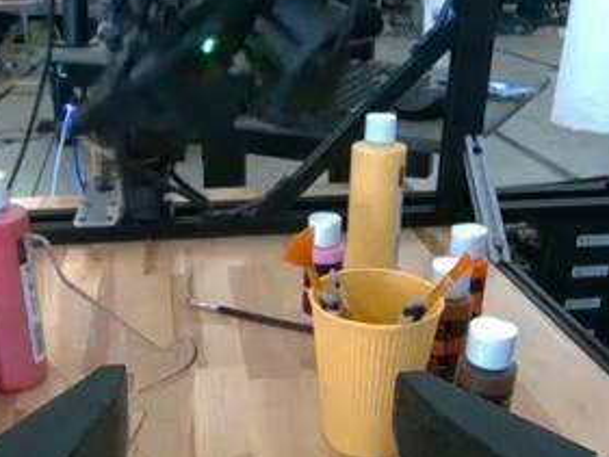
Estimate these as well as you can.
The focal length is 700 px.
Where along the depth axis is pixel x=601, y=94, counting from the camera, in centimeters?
about 402.4 cm
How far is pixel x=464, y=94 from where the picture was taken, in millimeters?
about 844 mm
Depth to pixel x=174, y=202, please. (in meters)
about 0.878 m
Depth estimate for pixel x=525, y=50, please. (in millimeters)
about 5094 mm
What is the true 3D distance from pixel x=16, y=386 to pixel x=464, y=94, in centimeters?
about 58.6 cm
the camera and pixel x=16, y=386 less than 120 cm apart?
yes
